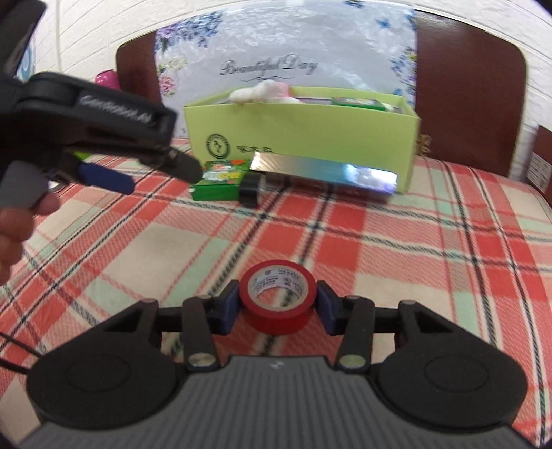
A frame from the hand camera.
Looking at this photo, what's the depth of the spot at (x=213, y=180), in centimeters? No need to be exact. around 26 cm
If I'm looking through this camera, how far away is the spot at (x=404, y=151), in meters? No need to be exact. around 0.23 m
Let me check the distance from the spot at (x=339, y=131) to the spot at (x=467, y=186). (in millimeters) around 195 mm
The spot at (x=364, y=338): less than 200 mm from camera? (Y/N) Y
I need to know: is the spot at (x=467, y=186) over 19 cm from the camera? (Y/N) Y
